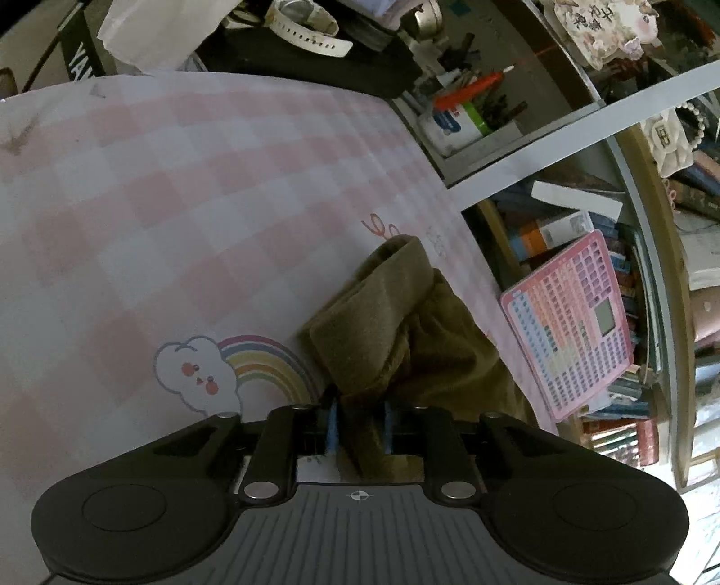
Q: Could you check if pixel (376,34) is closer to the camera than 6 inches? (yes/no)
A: no
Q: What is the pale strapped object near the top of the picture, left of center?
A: A white wristwatch
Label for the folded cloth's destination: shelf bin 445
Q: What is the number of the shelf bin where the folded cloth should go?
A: The folded cloth should go in shelf bin 445.
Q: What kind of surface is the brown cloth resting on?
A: A pink and white checked tabletop
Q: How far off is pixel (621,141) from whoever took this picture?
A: ~15 inches
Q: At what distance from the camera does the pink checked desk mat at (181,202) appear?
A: ~5 inches
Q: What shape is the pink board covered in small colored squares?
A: Rectangular with rounded corners
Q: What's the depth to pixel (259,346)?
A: ~6 inches
